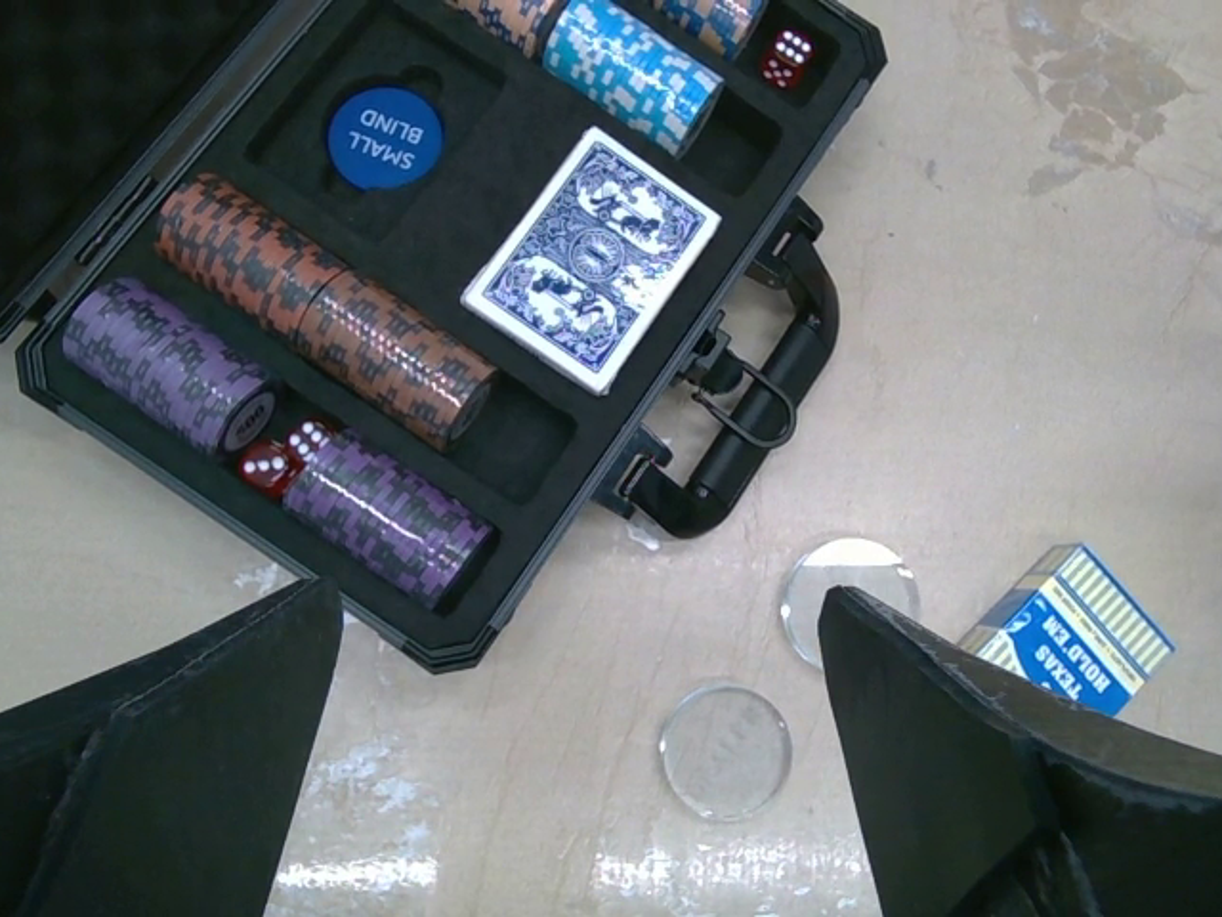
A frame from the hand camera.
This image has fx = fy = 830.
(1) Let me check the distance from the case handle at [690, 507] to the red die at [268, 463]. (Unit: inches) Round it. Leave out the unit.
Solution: 7
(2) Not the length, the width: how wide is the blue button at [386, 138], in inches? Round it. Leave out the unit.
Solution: 2
